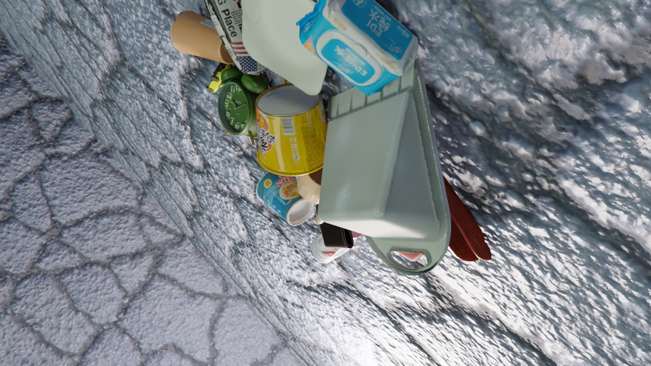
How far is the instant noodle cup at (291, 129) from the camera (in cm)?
78.3
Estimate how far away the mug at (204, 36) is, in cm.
85.1
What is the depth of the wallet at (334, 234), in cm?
94.0
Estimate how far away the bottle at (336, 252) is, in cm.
104.1
